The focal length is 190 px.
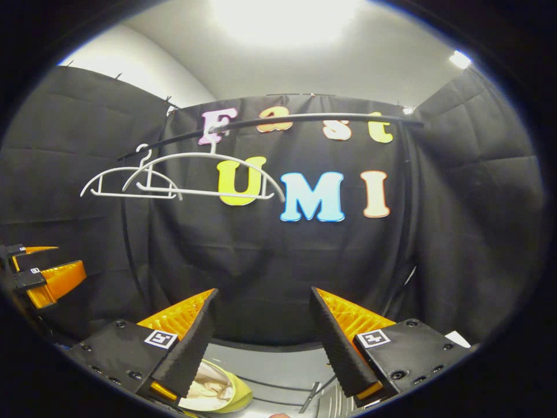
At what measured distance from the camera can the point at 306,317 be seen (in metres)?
0.95

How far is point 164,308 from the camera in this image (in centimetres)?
93.5

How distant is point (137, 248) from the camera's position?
3.080 feet

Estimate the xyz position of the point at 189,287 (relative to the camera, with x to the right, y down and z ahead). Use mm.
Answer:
(-565, 569, 994)

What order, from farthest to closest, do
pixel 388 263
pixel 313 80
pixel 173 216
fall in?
pixel 313 80 > pixel 173 216 > pixel 388 263

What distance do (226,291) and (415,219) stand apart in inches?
47.87

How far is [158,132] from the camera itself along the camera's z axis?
3.582 feet

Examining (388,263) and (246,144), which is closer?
(388,263)

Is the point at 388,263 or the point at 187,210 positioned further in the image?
the point at 187,210

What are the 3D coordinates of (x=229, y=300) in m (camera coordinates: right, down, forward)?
(-0.296, 0.644, 0.994)

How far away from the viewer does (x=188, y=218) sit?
1057 millimetres

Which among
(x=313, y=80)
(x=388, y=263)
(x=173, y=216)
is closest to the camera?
(x=388, y=263)

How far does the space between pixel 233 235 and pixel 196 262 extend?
317 mm

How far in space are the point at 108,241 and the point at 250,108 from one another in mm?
1365

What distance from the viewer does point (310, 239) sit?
3.232 ft

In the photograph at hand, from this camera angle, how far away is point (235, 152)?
3.552 ft

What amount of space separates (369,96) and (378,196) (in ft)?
8.50

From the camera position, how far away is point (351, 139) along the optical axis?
100.0cm

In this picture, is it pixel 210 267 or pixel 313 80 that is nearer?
pixel 210 267

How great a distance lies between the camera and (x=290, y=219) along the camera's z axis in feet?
3.30

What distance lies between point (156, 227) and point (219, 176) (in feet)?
1.89

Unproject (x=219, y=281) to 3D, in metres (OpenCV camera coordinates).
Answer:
(-0.353, 0.504, 1.009)

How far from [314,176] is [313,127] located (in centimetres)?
36.8
